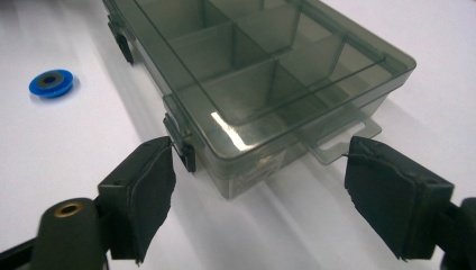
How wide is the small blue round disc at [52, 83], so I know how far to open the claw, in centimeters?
approximately 3 cm

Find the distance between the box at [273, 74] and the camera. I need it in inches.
approximately 6 in

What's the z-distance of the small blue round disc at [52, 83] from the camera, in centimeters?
approximately 18 cm

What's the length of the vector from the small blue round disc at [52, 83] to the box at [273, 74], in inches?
approximately 6 in

